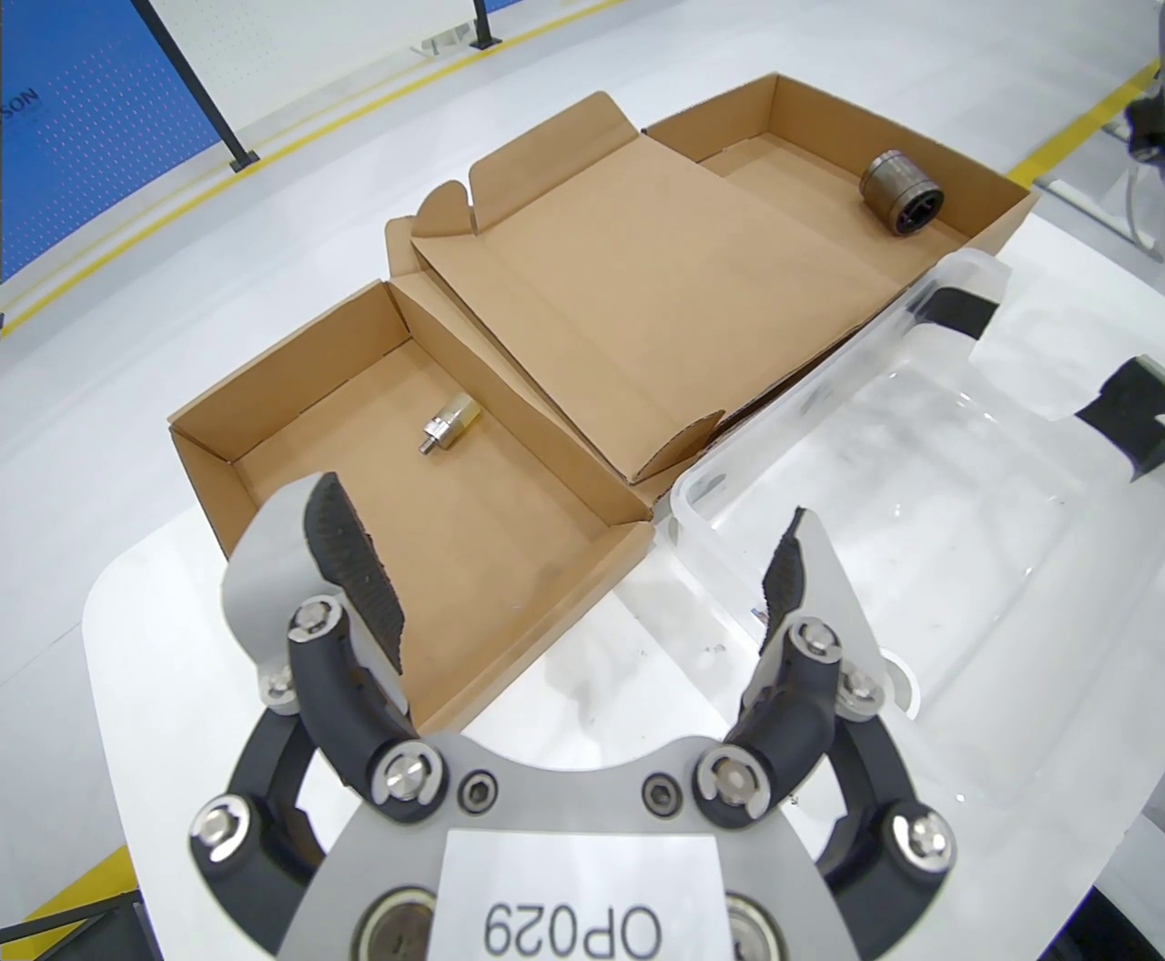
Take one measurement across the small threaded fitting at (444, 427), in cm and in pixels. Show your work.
True size ≈ 6.1 cm
Edges: (420, 452), (473, 399)
Apparent size = √((473 − 420)² + (452 − 399)²) = 75 px
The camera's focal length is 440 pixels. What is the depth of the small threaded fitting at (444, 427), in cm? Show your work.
Distance from the camera = focal length × true size ÷ apparent size = 440 × 6.1 ÷ 75 = 35.8 cm
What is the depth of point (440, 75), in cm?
216.7
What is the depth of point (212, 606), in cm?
33.4
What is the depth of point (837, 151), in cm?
47.1
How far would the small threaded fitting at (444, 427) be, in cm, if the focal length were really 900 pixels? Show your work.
Distance from the camera = focal length × true size ÷ apparent size = 900 × 6.1 ÷ 75 = 73.2 cm
